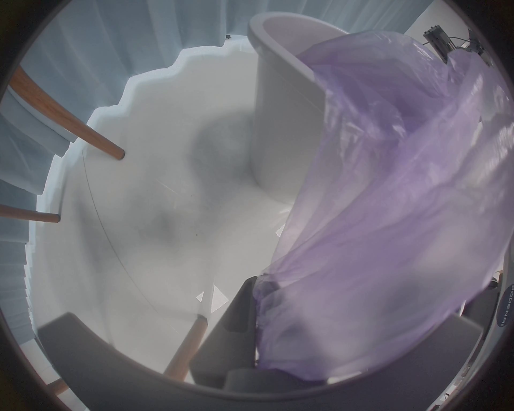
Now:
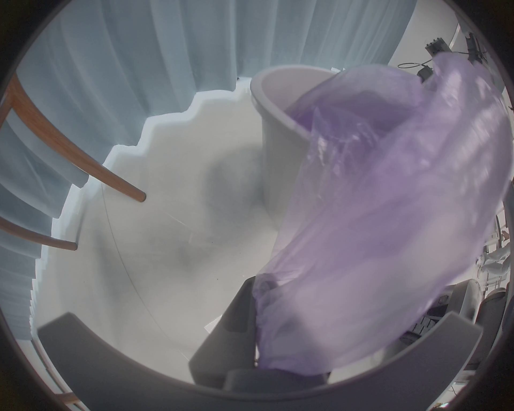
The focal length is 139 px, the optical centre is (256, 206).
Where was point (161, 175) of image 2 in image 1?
[141, 130]
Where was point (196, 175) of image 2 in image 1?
[177, 128]
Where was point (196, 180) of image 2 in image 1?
[177, 132]
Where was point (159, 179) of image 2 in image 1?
[139, 135]
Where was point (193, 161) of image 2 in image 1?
[176, 114]
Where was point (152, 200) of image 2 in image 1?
[131, 157]
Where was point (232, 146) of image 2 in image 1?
[217, 98]
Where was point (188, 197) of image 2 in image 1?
[168, 150]
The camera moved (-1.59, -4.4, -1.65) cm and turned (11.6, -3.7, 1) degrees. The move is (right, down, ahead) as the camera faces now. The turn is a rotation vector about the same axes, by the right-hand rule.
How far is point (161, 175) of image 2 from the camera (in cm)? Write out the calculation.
Match in image 1: (141, 130)
Lens distortion: too large to triangulate
Estimated depth: about 33.2 cm
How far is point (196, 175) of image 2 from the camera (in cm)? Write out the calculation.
Match in image 1: (177, 128)
Lens distortion: too large to triangulate
Estimated depth: about 33.7 cm
